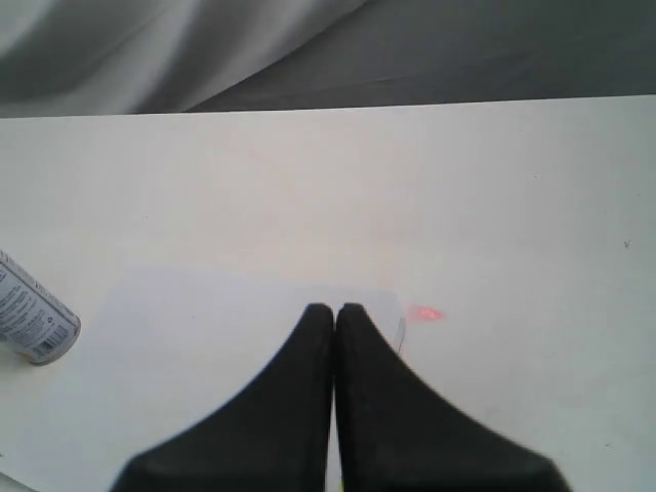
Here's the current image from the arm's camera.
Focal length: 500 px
Forward gap along the gripper's axis between gripper tips and the can at (39, 328)? Use inches. No need to be exact.
about 12 inches
How far apart sideways are the gripper tips and the can at (39, 328), and in what direction? Use inches. No need to be exact.
10 inches to the left
